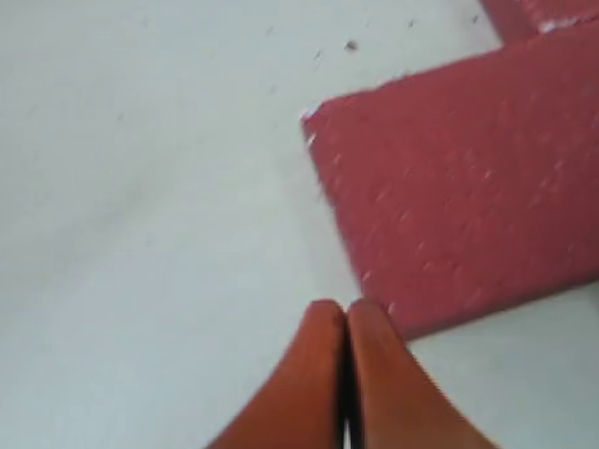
How far should the hand move laterally to line up with the brick seen at (x=498, y=179)? Round it.
=> right: 3 in
depth of the brick seen at (x=498, y=179)
Round it.
=> 11 in
